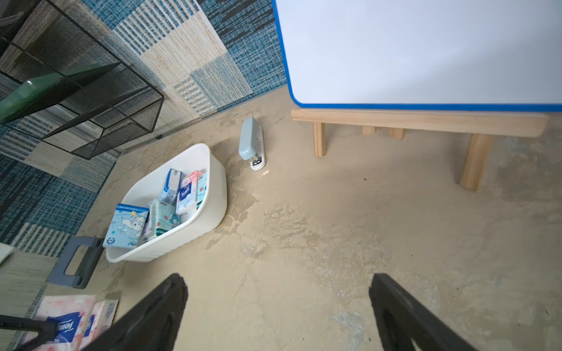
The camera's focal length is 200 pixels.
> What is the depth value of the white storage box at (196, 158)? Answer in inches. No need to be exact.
16 inches, roughly.
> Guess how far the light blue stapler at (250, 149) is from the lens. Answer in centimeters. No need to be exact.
Around 34 centimeters.
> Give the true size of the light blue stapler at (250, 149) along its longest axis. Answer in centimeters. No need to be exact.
I'd put the light blue stapler at (250, 149) at 10 centimeters.
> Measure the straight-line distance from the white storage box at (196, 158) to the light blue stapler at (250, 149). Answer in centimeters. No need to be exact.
My estimate is 14 centimeters.
